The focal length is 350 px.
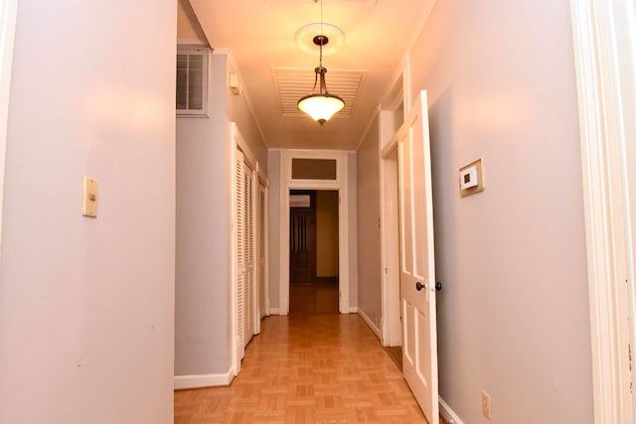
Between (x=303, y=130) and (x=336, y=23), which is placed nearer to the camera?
(x=336, y=23)

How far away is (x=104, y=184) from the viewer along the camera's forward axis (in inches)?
43.9

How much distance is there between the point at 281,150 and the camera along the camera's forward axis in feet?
18.5

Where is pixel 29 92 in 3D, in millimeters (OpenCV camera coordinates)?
(-660, -273, 800)

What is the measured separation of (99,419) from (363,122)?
4.01 m

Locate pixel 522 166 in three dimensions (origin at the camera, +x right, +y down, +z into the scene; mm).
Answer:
(785, -176, 1345)

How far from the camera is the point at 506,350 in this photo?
4.86 feet

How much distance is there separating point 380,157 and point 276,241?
2438 mm

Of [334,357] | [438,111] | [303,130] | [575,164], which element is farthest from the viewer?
[303,130]

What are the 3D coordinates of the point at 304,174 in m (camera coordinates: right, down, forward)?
(-0.22, -0.62, 5.74)

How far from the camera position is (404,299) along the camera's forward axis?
2.68 m

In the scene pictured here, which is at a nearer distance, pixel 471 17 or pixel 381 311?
pixel 471 17

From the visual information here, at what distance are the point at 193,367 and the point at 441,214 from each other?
2130 millimetres

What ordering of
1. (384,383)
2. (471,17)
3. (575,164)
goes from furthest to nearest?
1. (384,383)
2. (471,17)
3. (575,164)

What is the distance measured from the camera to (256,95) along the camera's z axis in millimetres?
3691

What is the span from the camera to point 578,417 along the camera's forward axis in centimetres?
108

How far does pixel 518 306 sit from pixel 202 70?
2661 mm

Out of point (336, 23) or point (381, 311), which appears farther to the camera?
point (381, 311)

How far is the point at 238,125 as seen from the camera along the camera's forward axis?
10.8 ft

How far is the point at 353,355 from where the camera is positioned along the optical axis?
3.37m

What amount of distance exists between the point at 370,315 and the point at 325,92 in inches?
119

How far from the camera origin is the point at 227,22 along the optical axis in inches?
95.3

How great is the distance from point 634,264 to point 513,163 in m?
0.68
